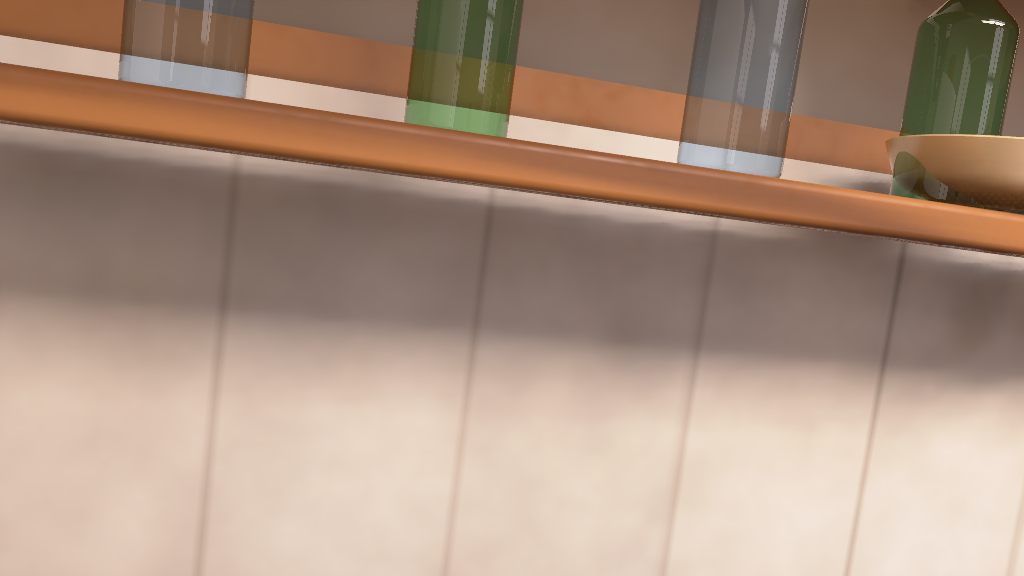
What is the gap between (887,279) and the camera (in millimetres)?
796

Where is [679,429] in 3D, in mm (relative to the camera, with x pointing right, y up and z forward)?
(150, -126, 759)

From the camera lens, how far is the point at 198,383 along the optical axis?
0.646 metres

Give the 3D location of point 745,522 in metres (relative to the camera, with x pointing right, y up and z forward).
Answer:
(0.217, -0.218, 0.790)

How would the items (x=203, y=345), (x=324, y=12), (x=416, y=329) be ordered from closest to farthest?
(x=203, y=345) → (x=416, y=329) → (x=324, y=12)

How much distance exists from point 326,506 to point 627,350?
11.11 inches

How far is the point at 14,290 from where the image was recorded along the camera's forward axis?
0.604 metres

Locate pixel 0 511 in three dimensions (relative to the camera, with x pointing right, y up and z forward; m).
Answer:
(-0.374, -0.163, 0.621)

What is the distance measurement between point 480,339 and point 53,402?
321 millimetres

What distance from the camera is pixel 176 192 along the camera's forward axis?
624 mm

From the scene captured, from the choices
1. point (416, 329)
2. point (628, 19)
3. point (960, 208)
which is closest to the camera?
point (960, 208)

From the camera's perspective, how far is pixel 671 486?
2.509 ft

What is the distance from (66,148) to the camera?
601mm

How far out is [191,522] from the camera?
2.159 ft

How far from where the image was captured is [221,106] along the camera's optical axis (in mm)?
441

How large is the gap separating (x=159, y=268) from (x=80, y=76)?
22.7 centimetres

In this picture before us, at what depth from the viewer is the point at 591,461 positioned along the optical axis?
74.1 cm

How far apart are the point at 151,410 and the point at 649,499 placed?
424 millimetres

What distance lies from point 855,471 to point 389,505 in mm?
446

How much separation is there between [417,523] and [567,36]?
45.7cm

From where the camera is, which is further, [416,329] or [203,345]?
[416,329]

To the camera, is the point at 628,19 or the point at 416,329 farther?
the point at 628,19

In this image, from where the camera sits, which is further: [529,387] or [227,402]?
[529,387]
